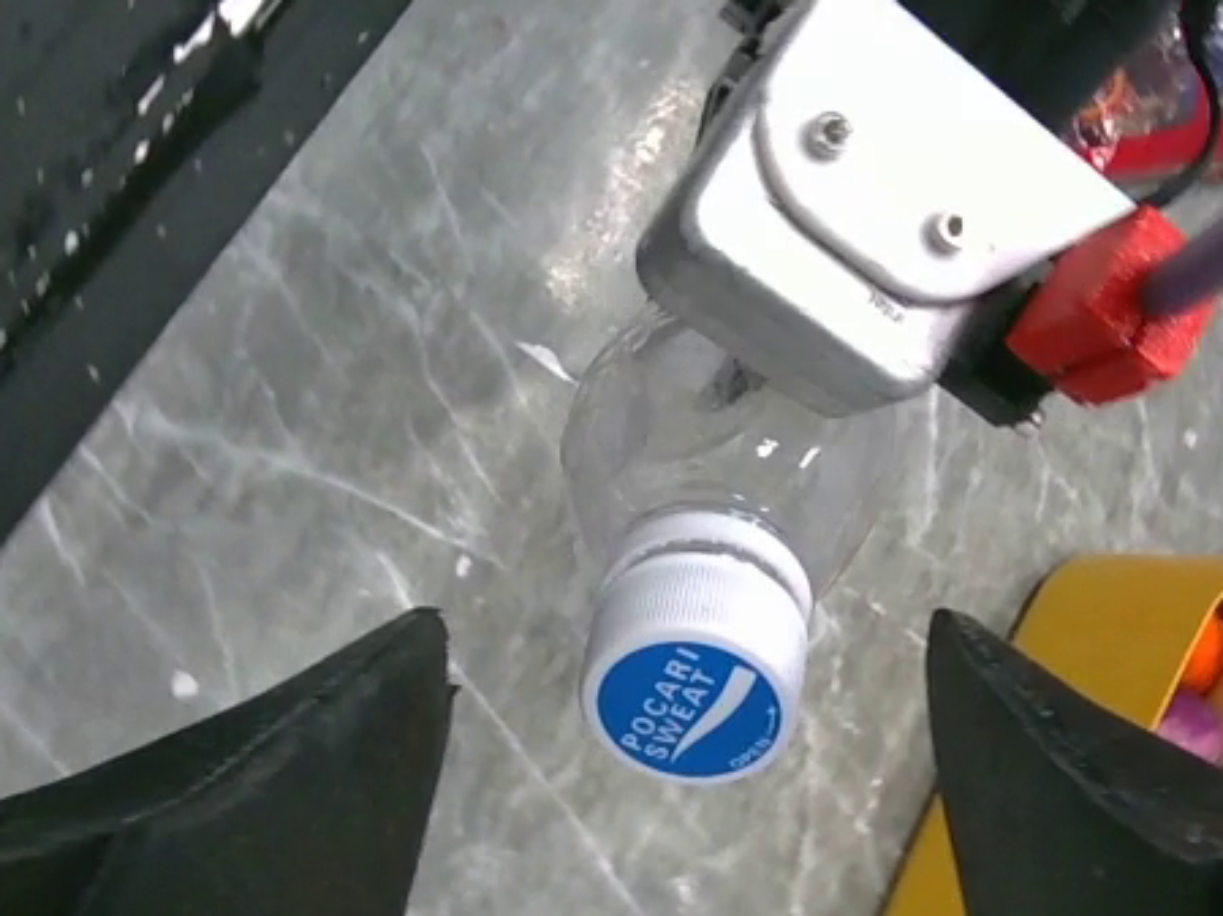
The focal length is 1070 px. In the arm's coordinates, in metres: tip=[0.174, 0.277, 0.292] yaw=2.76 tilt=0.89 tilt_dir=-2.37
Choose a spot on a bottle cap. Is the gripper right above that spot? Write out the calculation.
Bottle cap: pixel (691, 680)
Spot straight below the gripper: (683, 637)
Error right in the image ~ -0.003 m
Error up in the image ~ -0.003 m
Image right, in the arm's axes = (cos(yaw), sin(yaw)) = (cos(2.76), sin(2.76)) = (-0.928, 0.372)
Image up, in the arm's axes = (-sin(yaw), cos(yaw)) = (-0.372, -0.928)
Move = error right * image right + error up * image up = -0.003 * (-0.928, 0.372) + (-0.003) * (-0.372, -0.928) = (0.004, 0.002) m
Goal = tip + move = (0.174, 0.277) + (0.004, 0.002) = (0.178, 0.279) m
Distance to move = sqrt(0.004**2 + 0.002**2) = 0.004 m
Lined up (within 0.02 m)? 0.004 < 0.02, so yes
